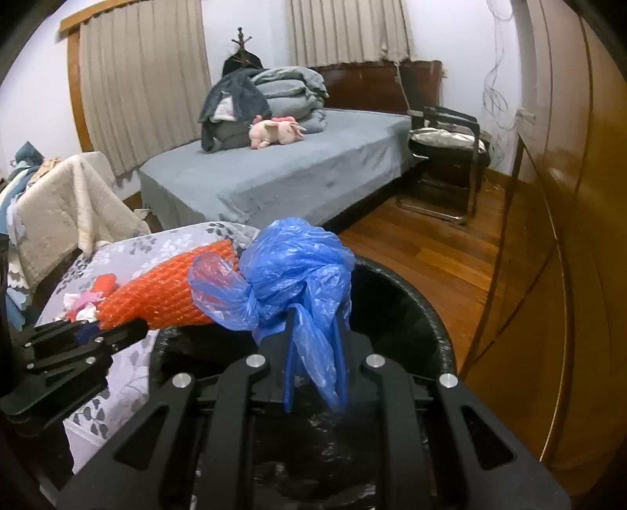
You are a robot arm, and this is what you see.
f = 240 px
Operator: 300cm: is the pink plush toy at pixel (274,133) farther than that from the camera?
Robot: No
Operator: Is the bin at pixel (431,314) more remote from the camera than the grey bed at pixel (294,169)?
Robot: No
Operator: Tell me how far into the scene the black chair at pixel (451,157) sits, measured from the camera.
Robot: 106.3cm
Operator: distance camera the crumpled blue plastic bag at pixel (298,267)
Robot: 12.1cm
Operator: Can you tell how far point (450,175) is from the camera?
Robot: 160.9cm
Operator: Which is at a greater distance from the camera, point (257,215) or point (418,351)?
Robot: Point (257,215)
